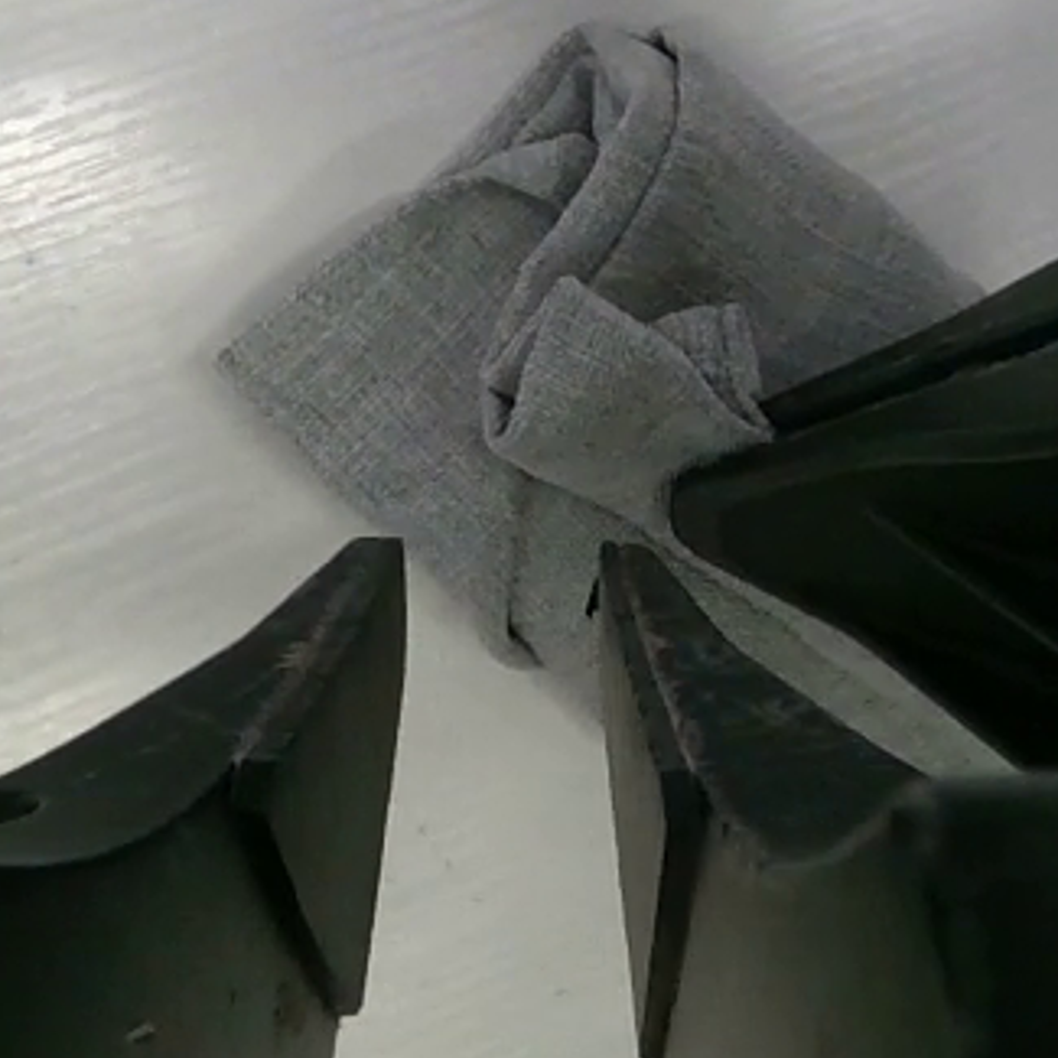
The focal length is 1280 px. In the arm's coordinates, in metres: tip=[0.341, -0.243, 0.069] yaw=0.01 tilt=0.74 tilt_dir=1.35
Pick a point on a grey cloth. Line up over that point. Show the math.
Grey cloth: at (564, 327)
Spot straight below the gripper: (450, 478)
Offset right in the picture ≈ 0.011 m
Offset up in the picture ≈ 0.026 m
Picture right, in the arm's axes = (cos(yaw), sin(yaw)) = (cos(0.01), sin(0.01)) = (1.000, 0.010)
Picture up, in the arm's axes = (-sin(yaw), cos(yaw)) = (-0.010, 1.000)
Move = offset right · picture right + offset up · picture up = 0.011 · (1.000, 0.010) + 0.026 · (-0.010, 1.000) = (0.011, 0.026) m
Goal = tip + move = (0.341, -0.243) + (0.011, 0.026) = (0.352, -0.217) m
Distance to move = √(0.011² + 0.026²) = 0.028 m
Lined up before moving (within 0.02 m)? 0.028 ≥ 0.02, so no
